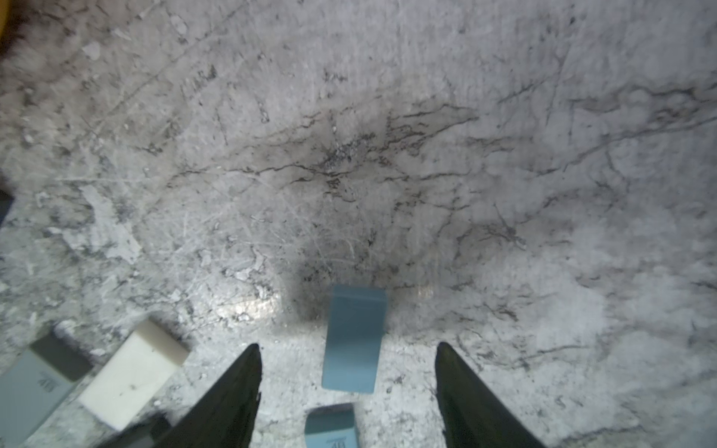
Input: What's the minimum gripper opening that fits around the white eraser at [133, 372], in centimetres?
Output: roughly 2.4 cm
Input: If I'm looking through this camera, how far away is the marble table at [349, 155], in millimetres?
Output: roughly 109 mm
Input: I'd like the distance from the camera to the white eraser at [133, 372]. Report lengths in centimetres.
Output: roughly 11.3 cm
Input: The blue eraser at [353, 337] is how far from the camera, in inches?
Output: roughly 4.4 in
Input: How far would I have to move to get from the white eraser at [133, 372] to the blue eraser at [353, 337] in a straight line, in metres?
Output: roughly 0.100 m
